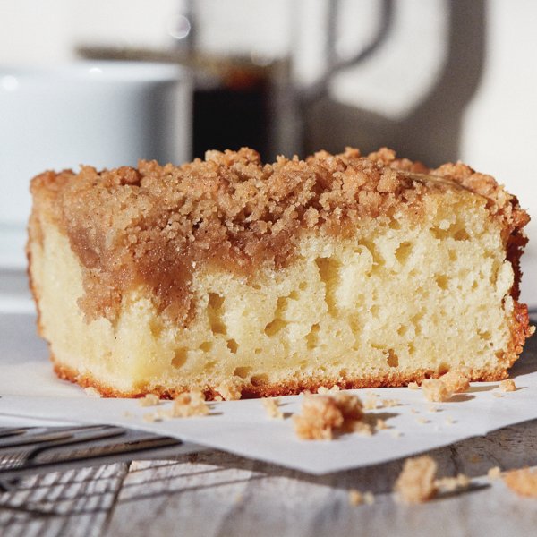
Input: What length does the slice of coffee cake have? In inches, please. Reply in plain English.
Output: I'd guess 4.0 inches.
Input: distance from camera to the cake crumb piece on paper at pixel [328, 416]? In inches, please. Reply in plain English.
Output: Depth: 10.9 inches.
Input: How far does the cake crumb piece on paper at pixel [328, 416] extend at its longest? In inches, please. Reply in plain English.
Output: Approximately 0.5 inches.
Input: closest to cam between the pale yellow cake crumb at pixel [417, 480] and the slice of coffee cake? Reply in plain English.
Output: It's the pale yellow cake crumb.
